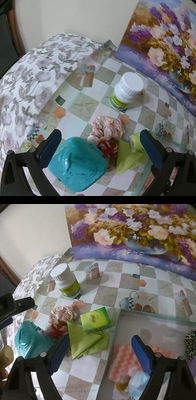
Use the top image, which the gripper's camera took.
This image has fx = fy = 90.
Depth reading at the green tissue pack at pixel (136, 142)? A rough figure will do. Tell me briefly. Maybe 195 mm.
Depth to the flower painting at pixel (168, 52), please. A rough figure will do. Tell me briefly. I'd estimate 243 mm.
What is the depth value of the folded green cloth at pixel (129, 159)? A rough figure will do. Tell me briefly. Approximately 185 mm.
